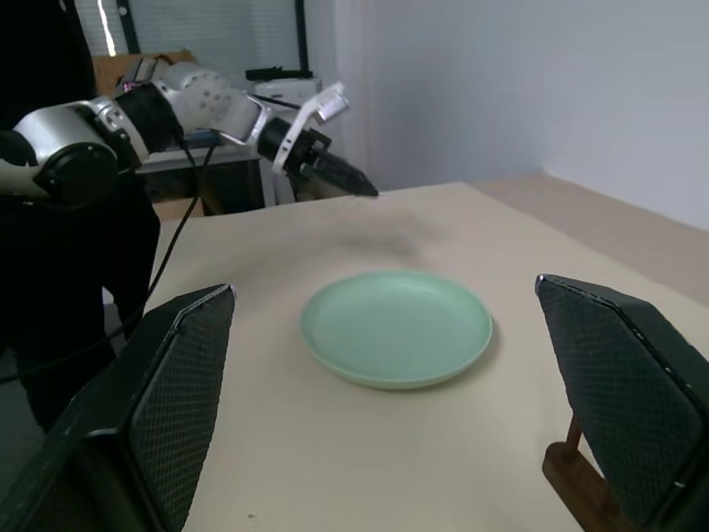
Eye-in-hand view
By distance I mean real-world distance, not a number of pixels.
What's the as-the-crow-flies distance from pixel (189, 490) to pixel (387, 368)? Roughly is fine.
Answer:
32 centimetres
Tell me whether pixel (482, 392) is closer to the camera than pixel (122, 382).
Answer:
nope
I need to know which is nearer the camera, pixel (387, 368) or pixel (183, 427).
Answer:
pixel (183, 427)
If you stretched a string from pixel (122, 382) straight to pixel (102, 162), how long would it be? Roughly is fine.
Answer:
37 centimetres
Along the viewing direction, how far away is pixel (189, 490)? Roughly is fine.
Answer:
7 centimetres
